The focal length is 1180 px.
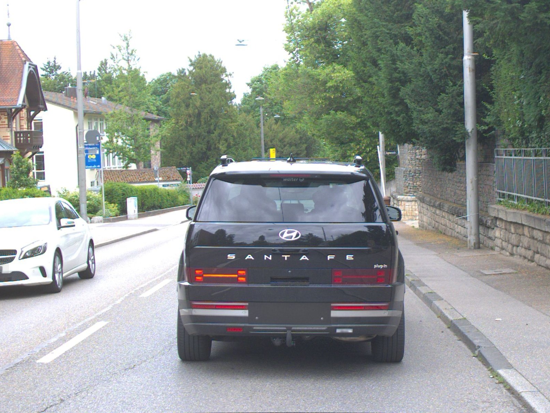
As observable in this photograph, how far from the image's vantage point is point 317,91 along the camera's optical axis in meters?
60.8

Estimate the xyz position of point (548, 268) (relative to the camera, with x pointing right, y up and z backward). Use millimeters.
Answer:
(4239, -950, -18251)

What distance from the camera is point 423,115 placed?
82.0ft

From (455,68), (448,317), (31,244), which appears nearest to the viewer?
(448,317)

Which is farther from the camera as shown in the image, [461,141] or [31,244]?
[461,141]

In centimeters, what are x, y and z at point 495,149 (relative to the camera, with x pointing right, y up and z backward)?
(479, 122, -2551)

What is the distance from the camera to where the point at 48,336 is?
1188cm

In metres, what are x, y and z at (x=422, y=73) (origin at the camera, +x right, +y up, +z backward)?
(3.15, 2.82, -25.10)

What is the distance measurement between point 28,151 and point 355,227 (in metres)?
66.6

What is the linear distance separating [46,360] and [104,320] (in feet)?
9.91

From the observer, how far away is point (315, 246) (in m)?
8.81

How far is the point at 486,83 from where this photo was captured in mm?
23632

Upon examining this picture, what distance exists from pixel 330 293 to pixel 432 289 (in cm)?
769

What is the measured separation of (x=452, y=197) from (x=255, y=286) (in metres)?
23.8

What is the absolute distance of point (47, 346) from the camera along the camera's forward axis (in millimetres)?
11080

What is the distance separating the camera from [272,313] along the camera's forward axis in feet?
29.1

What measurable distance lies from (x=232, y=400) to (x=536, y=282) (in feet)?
28.3

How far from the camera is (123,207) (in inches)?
2198

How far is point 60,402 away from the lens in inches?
330

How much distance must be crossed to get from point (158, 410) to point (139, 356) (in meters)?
2.57

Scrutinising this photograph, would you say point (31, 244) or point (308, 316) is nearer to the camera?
point (308, 316)

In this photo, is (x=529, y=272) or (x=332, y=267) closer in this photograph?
(x=332, y=267)

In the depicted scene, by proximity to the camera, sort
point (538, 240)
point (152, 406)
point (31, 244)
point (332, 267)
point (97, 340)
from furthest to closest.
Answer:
point (538, 240) > point (31, 244) > point (97, 340) > point (332, 267) > point (152, 406)
